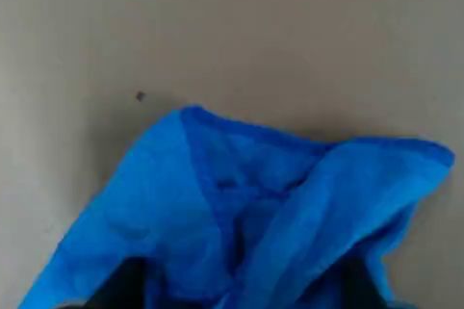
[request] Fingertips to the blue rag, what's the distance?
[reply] 3.3 cm
